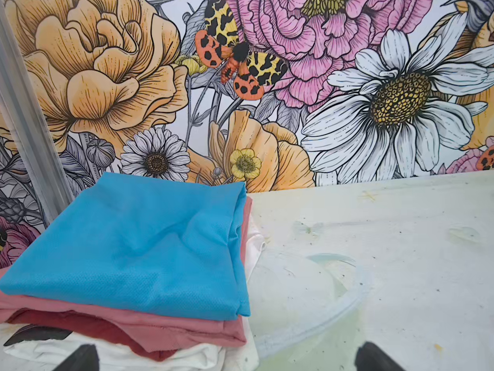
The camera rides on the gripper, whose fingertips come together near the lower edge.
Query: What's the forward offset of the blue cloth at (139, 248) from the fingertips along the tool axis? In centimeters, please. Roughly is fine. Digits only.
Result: 13
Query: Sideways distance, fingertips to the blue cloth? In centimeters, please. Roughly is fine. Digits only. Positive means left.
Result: +8
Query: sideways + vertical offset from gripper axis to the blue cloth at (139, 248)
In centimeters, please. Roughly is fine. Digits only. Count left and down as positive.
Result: (+8, +4)
